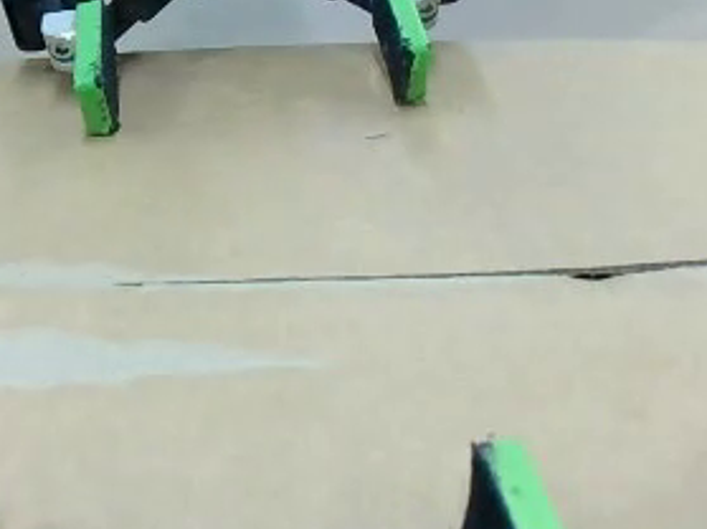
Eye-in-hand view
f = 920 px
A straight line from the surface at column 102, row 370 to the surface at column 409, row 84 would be 13 cm long.
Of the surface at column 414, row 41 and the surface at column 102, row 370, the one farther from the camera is the surface at column 414, row 41.
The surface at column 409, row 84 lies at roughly 28 cm from the camera.
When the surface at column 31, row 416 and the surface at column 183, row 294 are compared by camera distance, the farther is the surface at column 183, row 294.
